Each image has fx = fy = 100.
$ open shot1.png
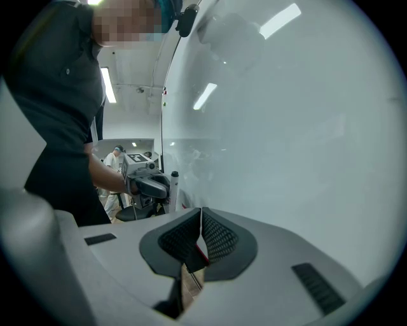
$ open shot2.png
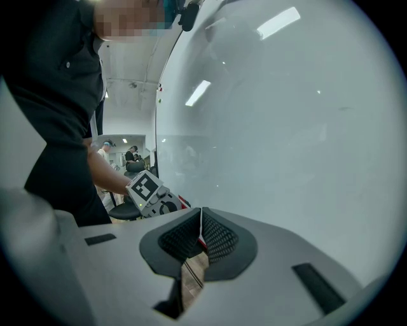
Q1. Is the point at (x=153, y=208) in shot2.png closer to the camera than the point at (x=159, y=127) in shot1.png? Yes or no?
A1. Yes

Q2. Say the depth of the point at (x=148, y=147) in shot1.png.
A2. Around 3.69 m

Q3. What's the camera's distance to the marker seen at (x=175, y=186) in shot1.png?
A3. Around 0.17 m

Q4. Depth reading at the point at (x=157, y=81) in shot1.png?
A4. Around 1.71 m

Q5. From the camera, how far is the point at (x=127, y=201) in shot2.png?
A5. Around 1.35 m

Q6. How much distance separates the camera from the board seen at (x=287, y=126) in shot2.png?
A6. Around 0.07 m

